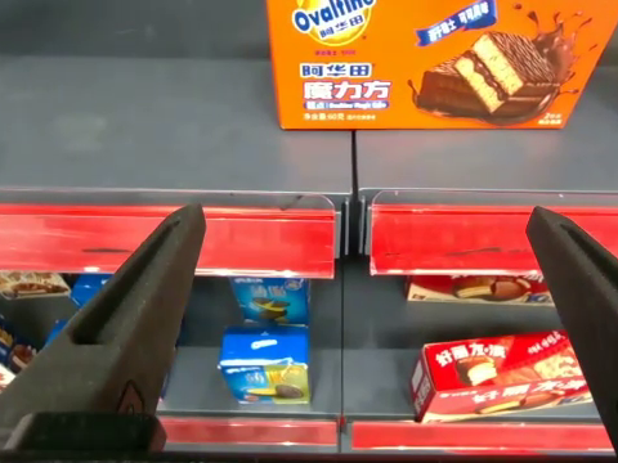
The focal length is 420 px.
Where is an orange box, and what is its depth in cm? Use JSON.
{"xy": [388, 63], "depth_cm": 23.3}
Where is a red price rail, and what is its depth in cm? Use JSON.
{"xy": [268, 242], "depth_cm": 24.1}
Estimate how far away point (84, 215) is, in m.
0.226
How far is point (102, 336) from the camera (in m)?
0.077
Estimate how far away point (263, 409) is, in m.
0.540
